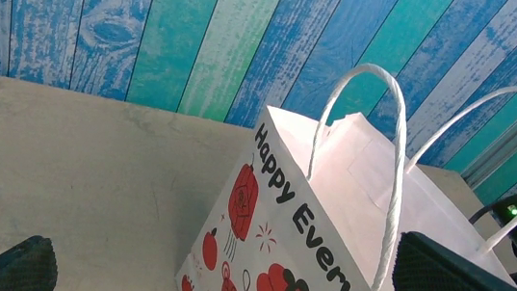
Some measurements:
From the camera's view, which way would the thin white loop handle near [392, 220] have to be slid to move it away from the gripper, left or right?
(a) left (b) right
=> (b)
I want to add a text label beside the thin white loop handle on its side away from the gripper. Should it go to the right or left of the thin white loop handle?
(a) left (b) right
=> (b)
